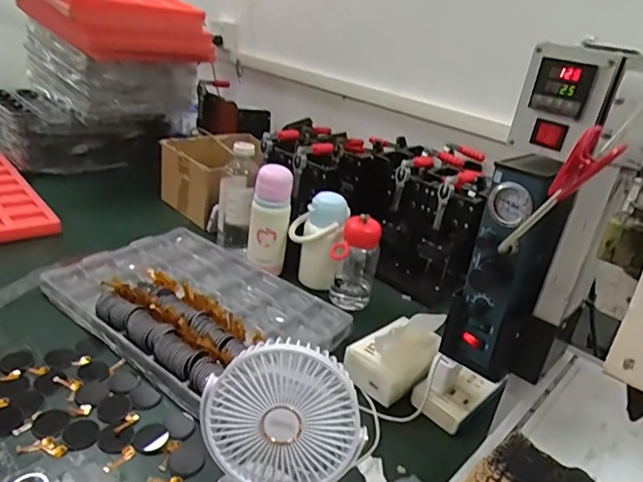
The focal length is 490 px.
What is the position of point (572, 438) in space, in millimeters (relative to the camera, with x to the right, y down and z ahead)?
(253, 199, 496)

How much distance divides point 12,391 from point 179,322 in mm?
227

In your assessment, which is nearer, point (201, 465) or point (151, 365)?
point (201, 465)

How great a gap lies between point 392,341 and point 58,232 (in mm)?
815

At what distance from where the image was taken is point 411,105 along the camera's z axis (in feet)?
4.938

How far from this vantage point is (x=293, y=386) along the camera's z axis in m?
0.484

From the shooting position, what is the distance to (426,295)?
1.012 meters

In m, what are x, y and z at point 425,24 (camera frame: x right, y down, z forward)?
(0.298, -0.621, 1.411)

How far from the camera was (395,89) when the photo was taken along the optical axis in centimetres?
149.3

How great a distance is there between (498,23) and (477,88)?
0.588 ft

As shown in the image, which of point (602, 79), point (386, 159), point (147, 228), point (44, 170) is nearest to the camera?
point (602, 79)

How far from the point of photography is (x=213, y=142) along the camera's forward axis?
130.9 centimetres

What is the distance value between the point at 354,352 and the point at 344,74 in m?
1.006

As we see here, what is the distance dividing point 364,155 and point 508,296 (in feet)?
2.265

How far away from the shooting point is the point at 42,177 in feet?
4.793

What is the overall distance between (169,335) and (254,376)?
0.275 m

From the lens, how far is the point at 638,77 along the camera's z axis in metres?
0.427

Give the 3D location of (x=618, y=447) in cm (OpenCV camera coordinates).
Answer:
(29.5, 20.5, 48.9)

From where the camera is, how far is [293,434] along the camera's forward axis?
0.473m

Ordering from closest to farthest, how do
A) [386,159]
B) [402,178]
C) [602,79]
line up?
[602,79], [402,178], [386,159]

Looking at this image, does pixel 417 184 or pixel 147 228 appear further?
pixel 147 228

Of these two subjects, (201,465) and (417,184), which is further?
(417,184)

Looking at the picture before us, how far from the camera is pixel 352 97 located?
151.1cm
